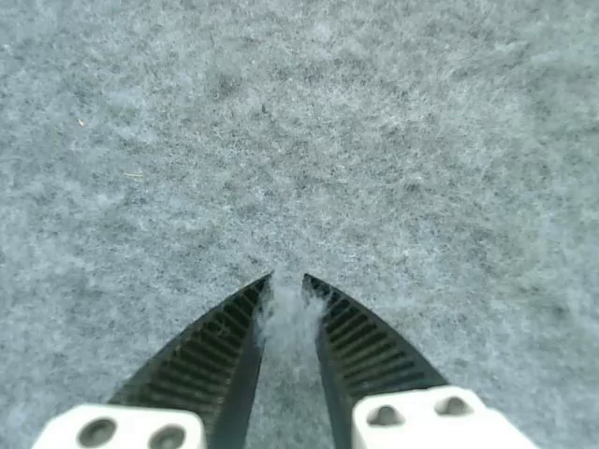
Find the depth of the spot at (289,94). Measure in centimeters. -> Around 15 cm
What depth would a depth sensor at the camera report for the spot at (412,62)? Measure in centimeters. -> Around 15 cm
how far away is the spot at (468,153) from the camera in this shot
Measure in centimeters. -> Around 14 cm
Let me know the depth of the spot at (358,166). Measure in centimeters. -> Around 14 cm
